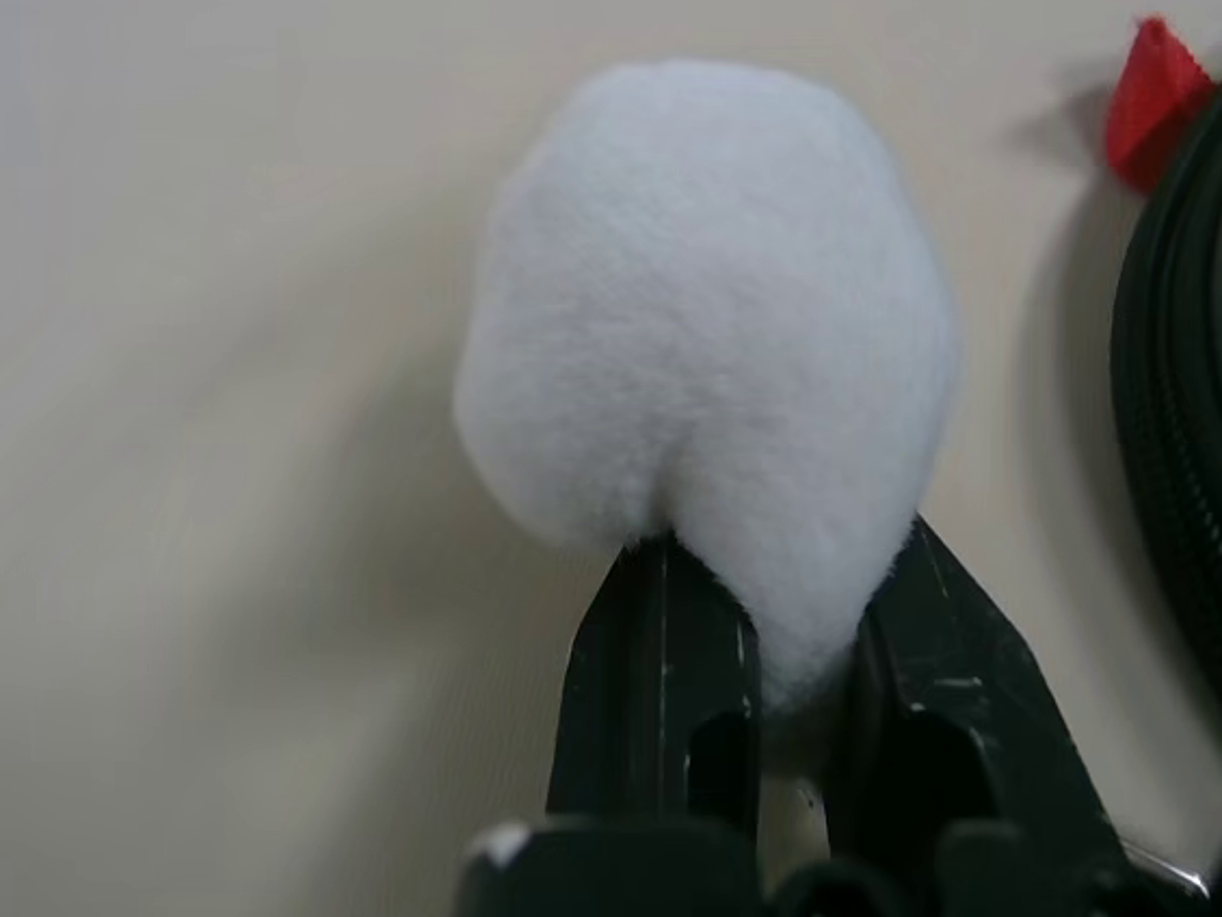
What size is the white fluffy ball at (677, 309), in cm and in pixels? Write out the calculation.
Physical span ≈ 4.5 cm
Endpoints: (506, 183), (926, 492)
Apparent span = sqrt((926 - 506)^2 + (492 - 183)^2) = 521 px
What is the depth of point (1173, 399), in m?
0.115
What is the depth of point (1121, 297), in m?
0.131
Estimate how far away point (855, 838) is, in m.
0.066
